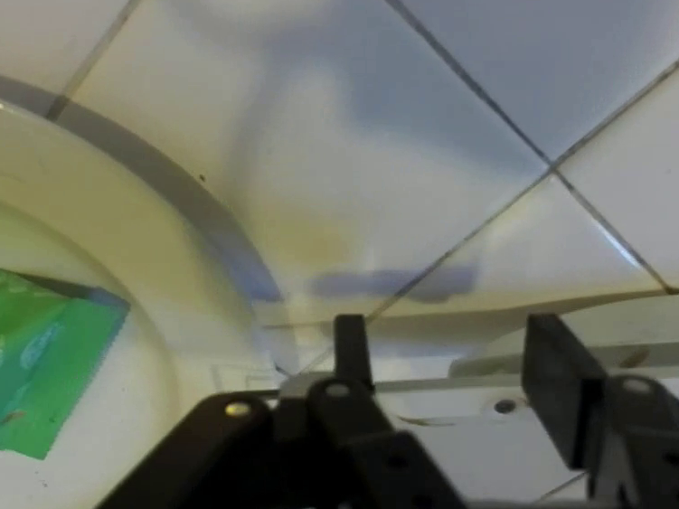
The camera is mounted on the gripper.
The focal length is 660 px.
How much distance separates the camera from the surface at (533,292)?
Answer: 20.7 centimeters
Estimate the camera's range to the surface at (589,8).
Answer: 16.4 centimeters
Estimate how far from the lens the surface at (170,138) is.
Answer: 18.2 centimeters
